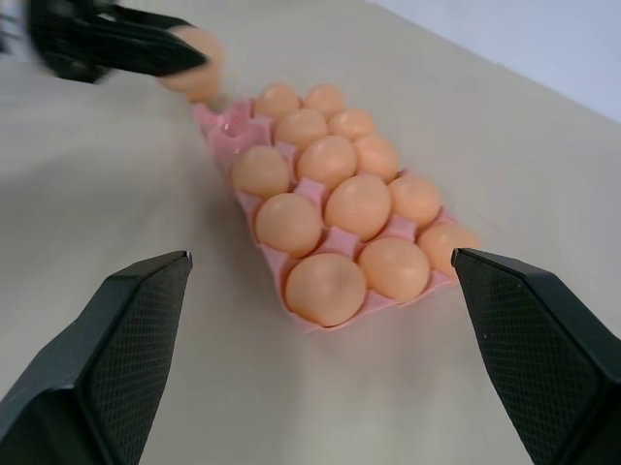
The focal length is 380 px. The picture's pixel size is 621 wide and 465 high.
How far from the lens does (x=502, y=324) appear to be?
0.08 metres

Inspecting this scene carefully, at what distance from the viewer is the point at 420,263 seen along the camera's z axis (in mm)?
216

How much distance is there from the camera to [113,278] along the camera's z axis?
74 millimetres

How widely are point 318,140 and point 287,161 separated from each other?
0.03m

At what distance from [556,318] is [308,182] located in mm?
201

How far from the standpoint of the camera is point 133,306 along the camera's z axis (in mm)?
68

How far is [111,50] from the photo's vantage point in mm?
231

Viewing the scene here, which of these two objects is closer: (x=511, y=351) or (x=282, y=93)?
(x=511, y=351)

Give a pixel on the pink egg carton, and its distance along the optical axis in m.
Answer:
(225, 125), 0.320 m

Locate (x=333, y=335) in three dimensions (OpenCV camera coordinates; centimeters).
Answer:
(1.6, 6.1, 22.4)

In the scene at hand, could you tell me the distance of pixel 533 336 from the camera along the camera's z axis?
68 millimetres

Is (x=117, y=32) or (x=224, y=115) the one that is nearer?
(x=117, y=32)

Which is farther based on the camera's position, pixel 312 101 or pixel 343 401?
pixel 312 101

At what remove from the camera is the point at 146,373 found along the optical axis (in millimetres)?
72

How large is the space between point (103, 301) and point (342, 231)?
175 millimetres

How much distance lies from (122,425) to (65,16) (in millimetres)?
245

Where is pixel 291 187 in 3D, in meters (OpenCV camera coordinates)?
(-0.009, -0.031, 0.261)

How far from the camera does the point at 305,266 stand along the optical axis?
0.671ft
